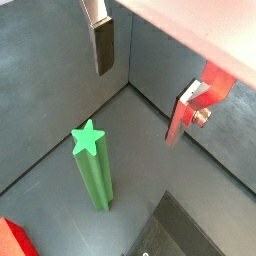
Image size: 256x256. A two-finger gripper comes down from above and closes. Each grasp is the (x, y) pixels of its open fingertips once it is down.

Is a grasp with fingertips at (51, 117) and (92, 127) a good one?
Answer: No

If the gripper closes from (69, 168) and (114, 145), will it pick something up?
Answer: Yes

